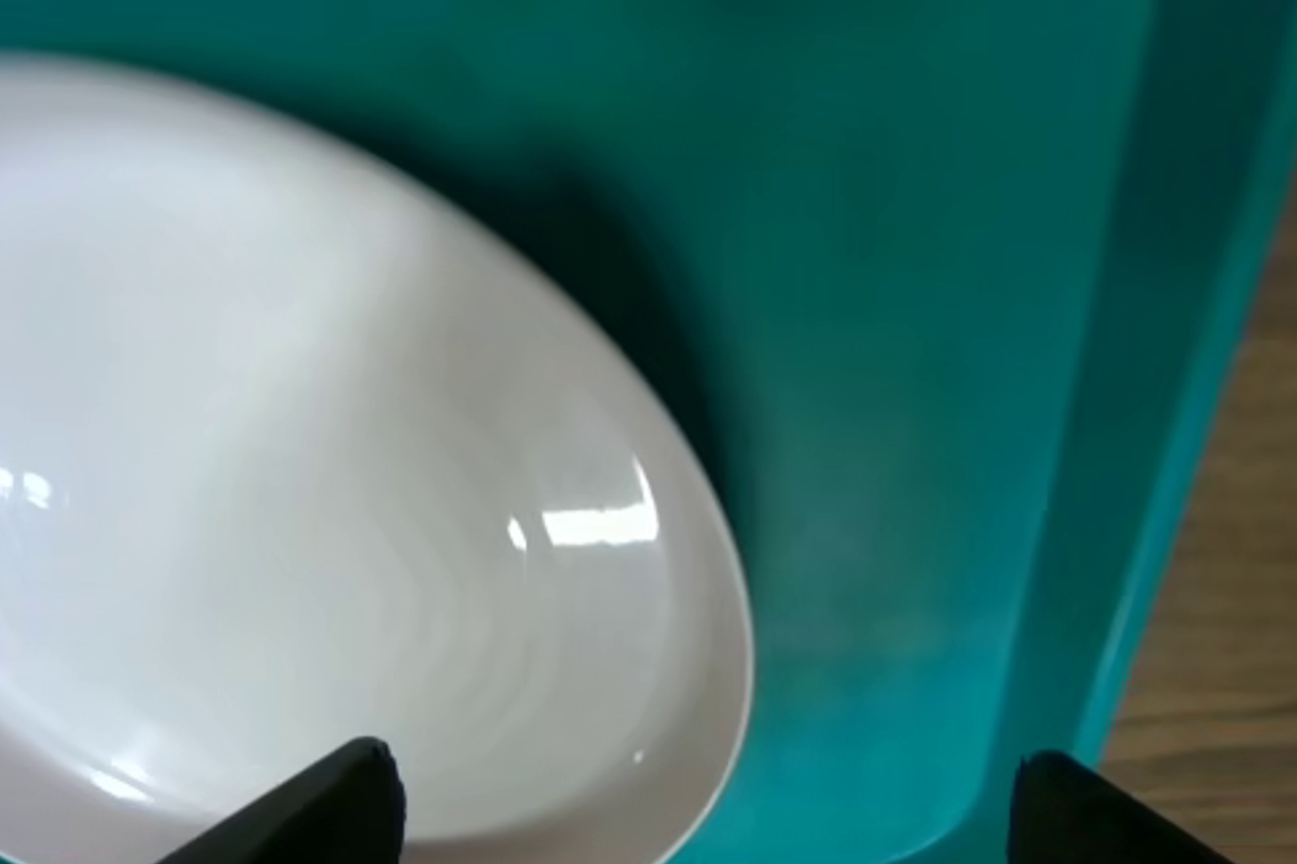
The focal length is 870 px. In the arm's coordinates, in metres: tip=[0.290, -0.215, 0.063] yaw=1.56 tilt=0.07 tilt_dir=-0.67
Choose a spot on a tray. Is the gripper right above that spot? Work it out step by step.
Tray: at (899, 214)
Going straight down, the gripper lands at: (720, 513)
Gap right in the image ~ 0.025 m
Gap up in the image ~ 0.048 m
Image right, in the arm's axes = (cos(yaw), sin(yaw)) = (cos(1.56), sin(1.56)) = (0.011, 1.000)
Image up, in the arm's axes = (-sin(yaw), cos(yaw)) = (-1.000, 0.011)
Move = gap right * image right + gap up * image up = 0.025 * (0.011, 1.000) + 0.048 * (-1.000, 0.011) = (-0.048, 0.026) m
New position = tip + move = (0.290, -0.215) + (-0.048, 0.026) = (0.242, -0.189) m
Length of the move = sqrt((-0.048)**2 + 0.026**2) = 0.055 m
Lined up (within 0.02 m)? 0.055 >= 0.02, so no
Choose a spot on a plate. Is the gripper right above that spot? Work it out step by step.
Plate: at (285, 495)
Going straight down, the gripper lands at: (720, 513)
Gap right in the image ~ -0.078 m
Gap up in the image ~ -0.002 m
Image right, in the arm's axes = (cos(yaw), sin(yaw)) = (cos(1.56), sin(1.56)) = (0.011, 1.000)
Image up, in the arm's axes = (-sin(yaw), cos(yaw)) = (-1.000, 0.011)
Move = gap right * image right + gap up * image up = -0.078 * (0.011, 1.000) + (-0.002) * (-1.000, 0.011) = (0.001, -0.078) m
New position = tip + move = (0.290, -0.215) + (0.001, -0.078) = (0.291, -0.293) m
Length of the move = sqrt(0.001**2 + (-0.078)**2) = 0.078 m
Lined up (within 0.02 m)? 0.078 >= 0.02, so no
